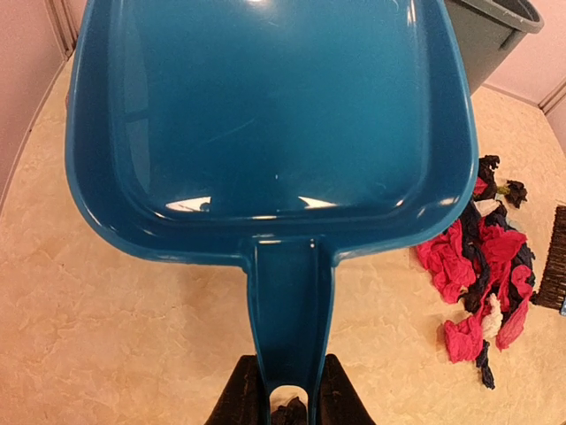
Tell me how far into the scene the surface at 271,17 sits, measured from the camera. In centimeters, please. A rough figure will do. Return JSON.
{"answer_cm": 9}

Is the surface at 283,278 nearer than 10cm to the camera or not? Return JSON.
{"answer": true}

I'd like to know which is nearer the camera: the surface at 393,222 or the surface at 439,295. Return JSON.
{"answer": "surface at 393,222"}

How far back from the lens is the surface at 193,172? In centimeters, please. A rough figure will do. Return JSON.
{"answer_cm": 9}

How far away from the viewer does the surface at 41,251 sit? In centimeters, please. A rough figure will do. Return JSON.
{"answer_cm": 29}

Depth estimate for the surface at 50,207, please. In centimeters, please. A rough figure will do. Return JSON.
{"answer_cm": 31}

